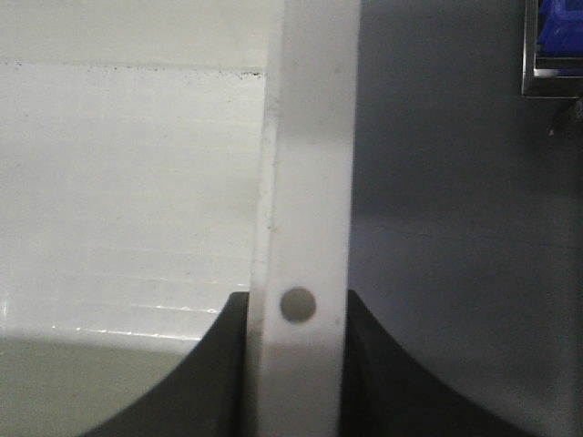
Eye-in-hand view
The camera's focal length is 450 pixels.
The spot at pixel (46, 142) is farther from the camera than the spot at pixel (352, 55) by 80.9 cm.
From the viewpoint of this photo, the spot at pixel (249, 271) is 76.7 cm away.
The camera is separated from the spot at pixel (347, 166) by 8.8 cm.
The spot at pixel (127, 142) is at a depth of 85.5 cm.
